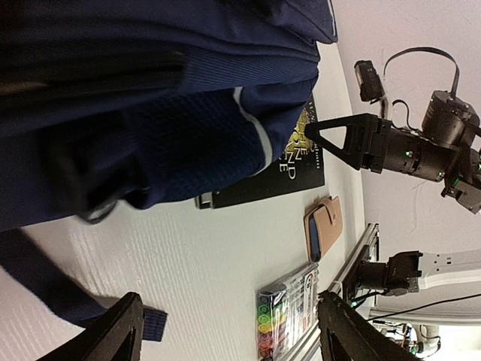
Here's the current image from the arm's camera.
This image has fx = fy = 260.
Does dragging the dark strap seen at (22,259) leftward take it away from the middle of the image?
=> yes
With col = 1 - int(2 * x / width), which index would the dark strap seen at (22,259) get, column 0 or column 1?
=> column 1
